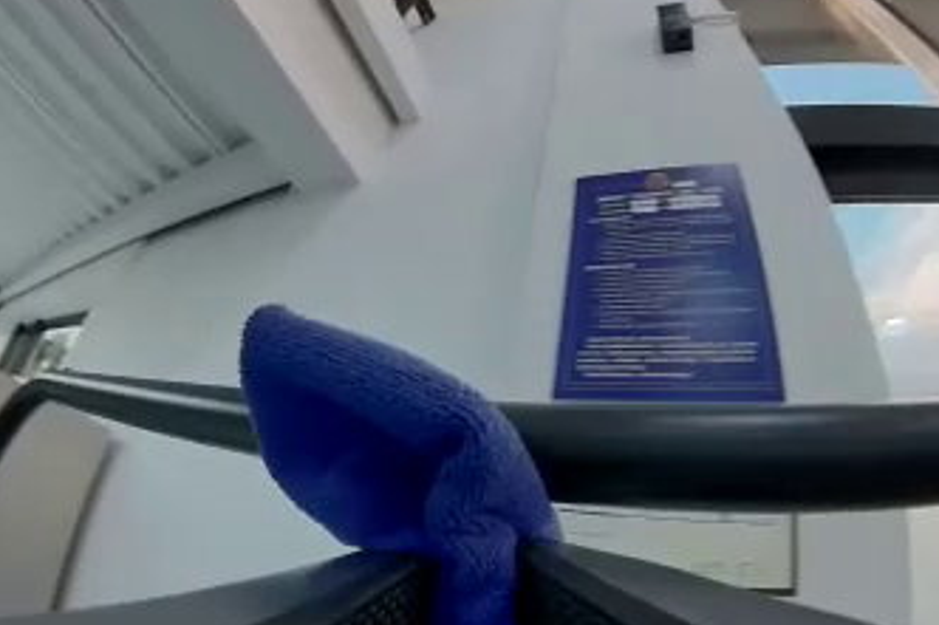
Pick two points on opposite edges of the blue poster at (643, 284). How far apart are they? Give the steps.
Real size ~ 28.6 cm
Edges: (567, 284), (765, 284)
Size in the image = 765 - 567 = 198 px
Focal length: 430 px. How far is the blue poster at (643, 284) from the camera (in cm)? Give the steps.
Distance = focal length * real size / size in the image = 430 * 28.6 / 198 = 62.1 cm
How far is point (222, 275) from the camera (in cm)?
112.4
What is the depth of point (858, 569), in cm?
32.5
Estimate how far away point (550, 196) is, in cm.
77.0
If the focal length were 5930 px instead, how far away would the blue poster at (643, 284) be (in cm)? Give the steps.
Distance = focal length * real size / size in the image = 5930 * 28.6 / 198 = 856.6 cm
